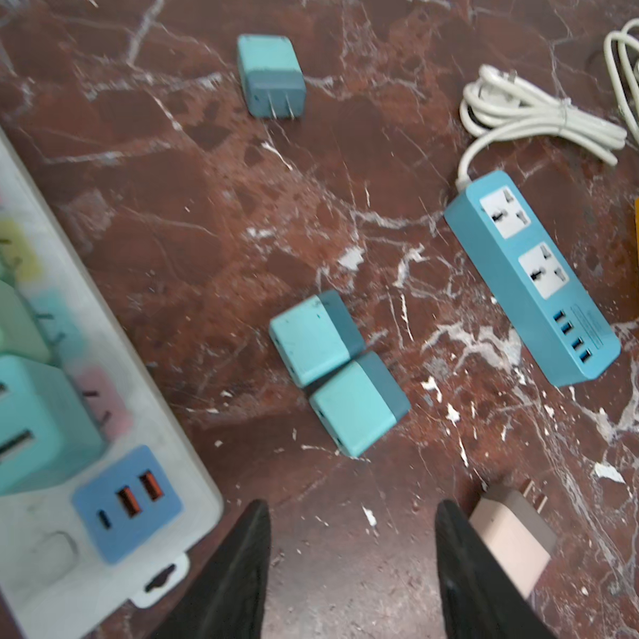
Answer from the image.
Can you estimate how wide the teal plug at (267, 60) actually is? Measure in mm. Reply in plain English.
The teal plug at (267, 60) measures 43 mm across.

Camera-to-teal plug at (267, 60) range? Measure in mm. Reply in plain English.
The camera is separated from the teal plug at (267, 60) by 256 mm.

